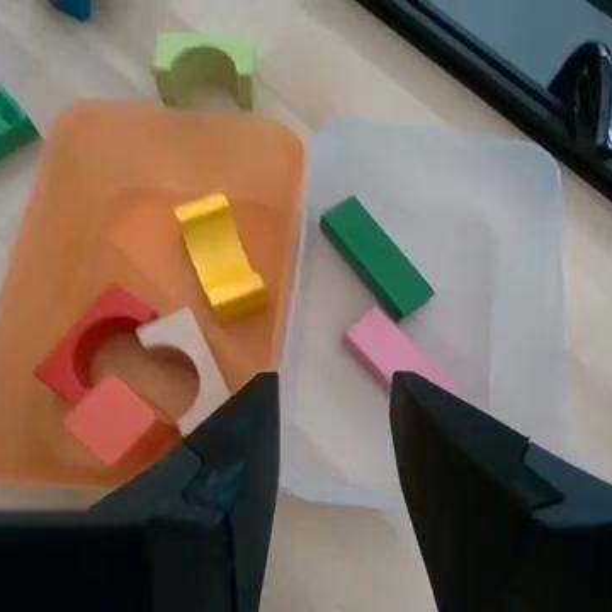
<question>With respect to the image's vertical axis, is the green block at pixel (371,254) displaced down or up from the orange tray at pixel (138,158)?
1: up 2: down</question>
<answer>2</answer>
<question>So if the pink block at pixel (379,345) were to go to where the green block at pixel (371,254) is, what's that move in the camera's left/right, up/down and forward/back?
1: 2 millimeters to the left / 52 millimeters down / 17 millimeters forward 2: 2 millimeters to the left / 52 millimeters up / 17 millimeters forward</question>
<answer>2</answer>
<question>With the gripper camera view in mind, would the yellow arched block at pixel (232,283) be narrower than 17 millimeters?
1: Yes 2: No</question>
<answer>2</answer>
